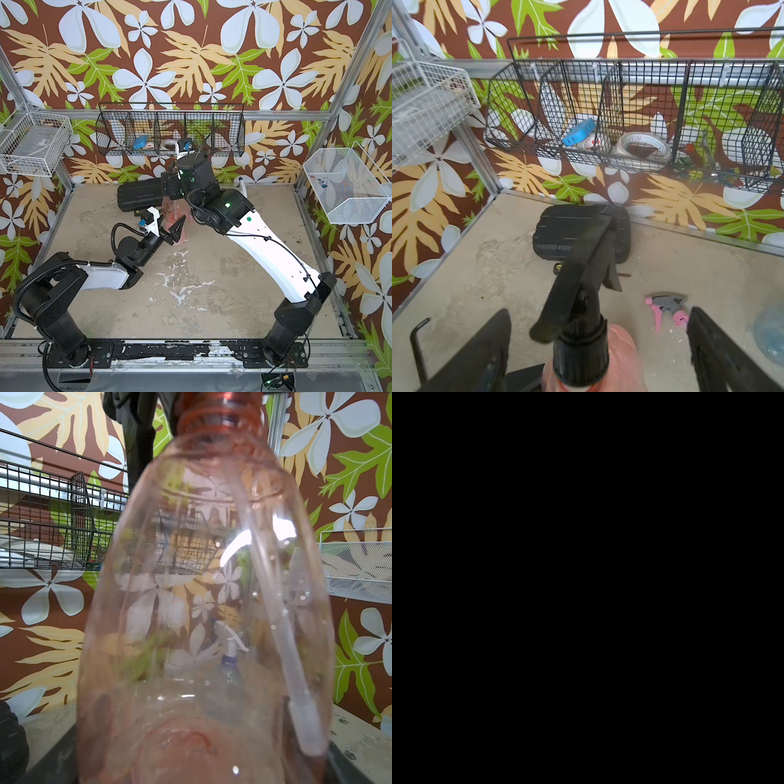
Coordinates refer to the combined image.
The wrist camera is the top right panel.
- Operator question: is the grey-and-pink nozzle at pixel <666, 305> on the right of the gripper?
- yes
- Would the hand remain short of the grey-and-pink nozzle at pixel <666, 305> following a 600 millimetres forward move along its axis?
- no
